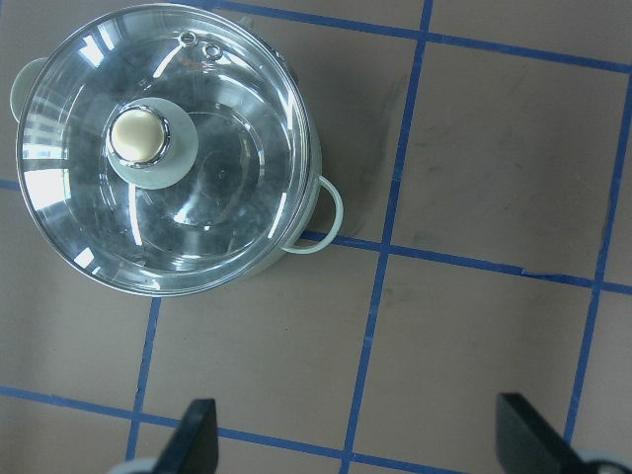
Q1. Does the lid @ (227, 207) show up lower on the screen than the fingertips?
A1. no

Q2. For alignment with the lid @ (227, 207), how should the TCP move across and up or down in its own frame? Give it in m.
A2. left by 0.103 m, up by 0.060 m

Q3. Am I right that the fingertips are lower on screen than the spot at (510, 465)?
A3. no

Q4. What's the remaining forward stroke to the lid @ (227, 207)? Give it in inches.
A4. 11.8 in

